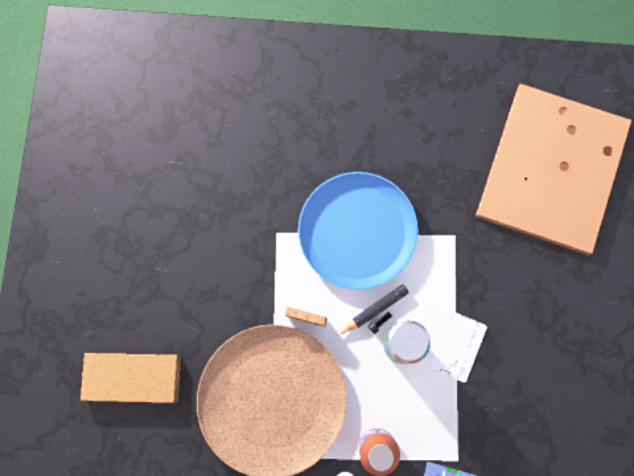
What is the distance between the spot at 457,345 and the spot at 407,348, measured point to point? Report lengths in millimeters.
Around 156 millimetres
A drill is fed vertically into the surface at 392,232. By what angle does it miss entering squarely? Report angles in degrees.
Around 0°
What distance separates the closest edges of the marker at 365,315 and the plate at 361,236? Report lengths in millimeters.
Around 16 millimetres
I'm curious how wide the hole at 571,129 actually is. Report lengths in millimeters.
Around 15 millimetres
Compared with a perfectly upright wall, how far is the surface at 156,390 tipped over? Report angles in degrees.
Around 90°
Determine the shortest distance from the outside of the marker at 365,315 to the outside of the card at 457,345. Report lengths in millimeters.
Around 66 millimetres
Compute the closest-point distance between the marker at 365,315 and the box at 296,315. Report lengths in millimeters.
Around 19 millimetres
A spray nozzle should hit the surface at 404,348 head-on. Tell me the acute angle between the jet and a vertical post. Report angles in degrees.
Around 0°
